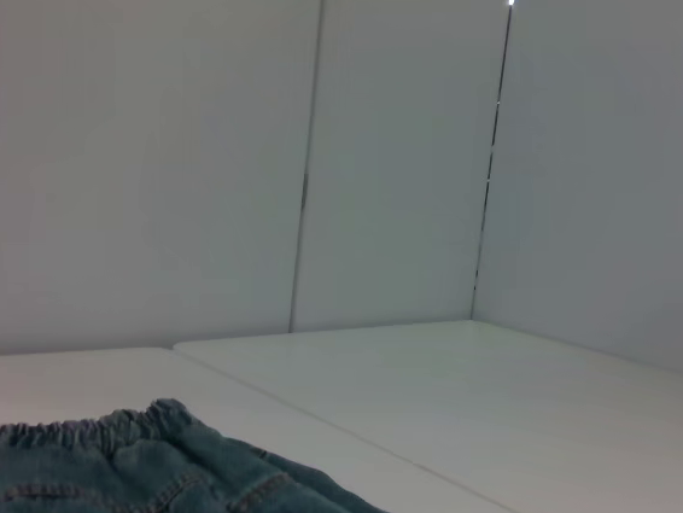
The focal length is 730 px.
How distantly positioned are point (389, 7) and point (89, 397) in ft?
2.114

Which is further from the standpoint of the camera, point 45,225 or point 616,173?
point 616,173

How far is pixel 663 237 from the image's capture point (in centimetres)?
103.0

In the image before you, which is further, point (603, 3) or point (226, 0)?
point (603, 3)

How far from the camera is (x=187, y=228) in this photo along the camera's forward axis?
0.868 m

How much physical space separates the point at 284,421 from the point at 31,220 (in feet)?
1.132

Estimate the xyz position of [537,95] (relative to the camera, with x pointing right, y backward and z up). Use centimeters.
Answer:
(31.4, -116.7, 25.8)

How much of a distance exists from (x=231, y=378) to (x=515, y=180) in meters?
0.644

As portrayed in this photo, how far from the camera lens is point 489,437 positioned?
65.4 cm

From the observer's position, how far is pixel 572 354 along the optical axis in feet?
3.536

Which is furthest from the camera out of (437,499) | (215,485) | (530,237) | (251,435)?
(530,237)

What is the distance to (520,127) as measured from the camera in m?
1.188

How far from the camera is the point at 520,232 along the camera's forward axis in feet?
3.904

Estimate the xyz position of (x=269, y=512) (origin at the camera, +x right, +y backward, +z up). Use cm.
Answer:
(-3.7, -38.4, -13.3)

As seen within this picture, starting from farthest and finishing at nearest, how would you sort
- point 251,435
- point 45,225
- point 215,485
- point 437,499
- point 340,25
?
point 340,25, point 45,225, point 251,435, point 437,499, point 215,485

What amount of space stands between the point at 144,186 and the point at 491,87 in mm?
603

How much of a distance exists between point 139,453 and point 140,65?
1.615 ft

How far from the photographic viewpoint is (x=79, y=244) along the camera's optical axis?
79.7cm

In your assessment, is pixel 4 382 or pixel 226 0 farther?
pixel 226 0

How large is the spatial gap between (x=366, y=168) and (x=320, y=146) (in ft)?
0.291

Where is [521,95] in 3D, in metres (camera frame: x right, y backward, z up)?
(0.294, -1.188, 0.262)

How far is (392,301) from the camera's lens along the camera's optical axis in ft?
3.640

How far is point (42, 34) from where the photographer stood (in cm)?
72.8
